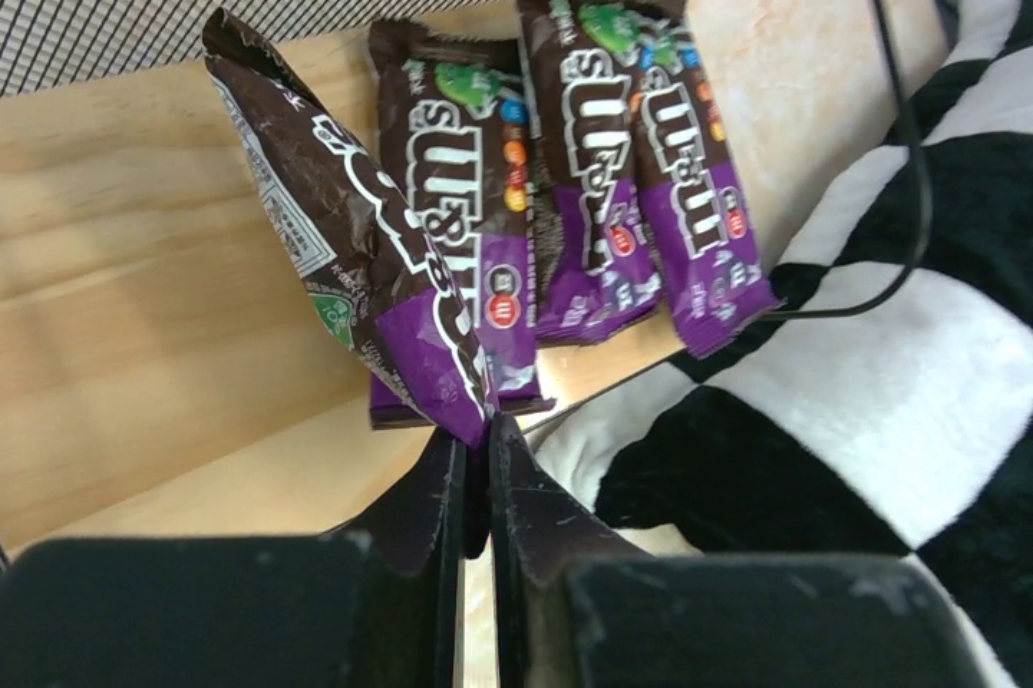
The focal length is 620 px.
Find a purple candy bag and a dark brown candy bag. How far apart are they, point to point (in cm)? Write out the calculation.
Purple candy bag: at (692, 199), depth ≈ 23.4 cm
Dark brown candy bag: at (362, 251), depth ≈ 12.4 cm
Difference across the image ≈ 11.0 cm
Depth difference = 23.4 - 12.4 = 11.0 cm
Straight-line distance = √(difference across the image² + depth difference²) = √(11.0² + 11.0²) = 15.6 cm
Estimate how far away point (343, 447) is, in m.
0.199
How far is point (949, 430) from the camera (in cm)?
34.3
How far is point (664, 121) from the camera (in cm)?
22.9
